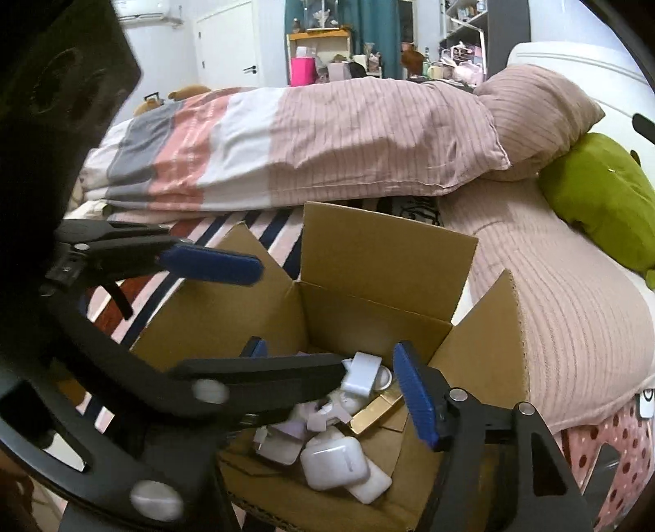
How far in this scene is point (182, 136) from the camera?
1.582ft

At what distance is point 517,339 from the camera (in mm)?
87

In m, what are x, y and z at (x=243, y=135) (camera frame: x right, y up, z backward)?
(-0.171, 0.295, -0.437)

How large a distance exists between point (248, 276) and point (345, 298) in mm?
91

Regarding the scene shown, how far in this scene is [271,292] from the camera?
0.197 m

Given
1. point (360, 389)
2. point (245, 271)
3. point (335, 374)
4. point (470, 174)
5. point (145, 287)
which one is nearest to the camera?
point (335, 374)

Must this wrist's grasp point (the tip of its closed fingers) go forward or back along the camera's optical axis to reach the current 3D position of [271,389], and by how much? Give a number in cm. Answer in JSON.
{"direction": "back", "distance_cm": 6.8}

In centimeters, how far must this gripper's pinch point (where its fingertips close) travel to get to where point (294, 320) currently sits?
10.6

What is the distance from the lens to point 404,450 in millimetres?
182

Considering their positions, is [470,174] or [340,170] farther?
[340,170]

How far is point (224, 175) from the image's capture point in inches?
17.47

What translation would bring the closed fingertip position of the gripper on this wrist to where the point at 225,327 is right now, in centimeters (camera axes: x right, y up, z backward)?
(-7.0, 0.3, -3.0)

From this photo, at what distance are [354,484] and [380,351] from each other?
0.131 meters

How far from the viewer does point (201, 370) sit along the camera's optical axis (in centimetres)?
5.2

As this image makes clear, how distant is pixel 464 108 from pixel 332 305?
0.381 m

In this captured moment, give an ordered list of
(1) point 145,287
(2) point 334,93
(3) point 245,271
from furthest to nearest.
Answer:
(2) point 334,93, (1) point 145,287, (3) point 245,271

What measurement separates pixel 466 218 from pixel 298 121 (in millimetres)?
362

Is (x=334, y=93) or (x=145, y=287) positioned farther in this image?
(x=334, y=93)

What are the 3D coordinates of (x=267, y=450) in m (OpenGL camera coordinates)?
(-0.053, -0.153, -0.182)

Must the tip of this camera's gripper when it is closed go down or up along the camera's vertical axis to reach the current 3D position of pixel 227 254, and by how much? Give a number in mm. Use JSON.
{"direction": "up", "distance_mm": 50}

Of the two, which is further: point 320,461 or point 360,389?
point 360,389

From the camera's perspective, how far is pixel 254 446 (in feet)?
0.588

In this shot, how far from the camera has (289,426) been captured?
19.5 centimetres

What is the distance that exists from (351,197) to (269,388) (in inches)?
16.31

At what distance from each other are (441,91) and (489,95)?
9.3 cm

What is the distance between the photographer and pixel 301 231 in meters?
0.463

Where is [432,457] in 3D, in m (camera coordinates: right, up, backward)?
(0.067, -0.113, -0.120)
